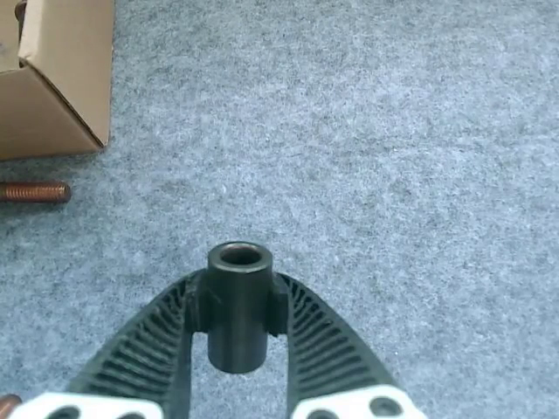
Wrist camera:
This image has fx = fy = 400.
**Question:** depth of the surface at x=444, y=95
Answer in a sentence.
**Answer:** It's about 20.4 cm away.

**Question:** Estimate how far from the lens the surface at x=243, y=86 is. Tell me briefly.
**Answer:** 20.9 cm.

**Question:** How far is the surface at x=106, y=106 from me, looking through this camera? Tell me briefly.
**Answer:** Somewhere near 20.1 cm.

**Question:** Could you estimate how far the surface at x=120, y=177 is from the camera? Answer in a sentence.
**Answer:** It's about 19.4 cm away.

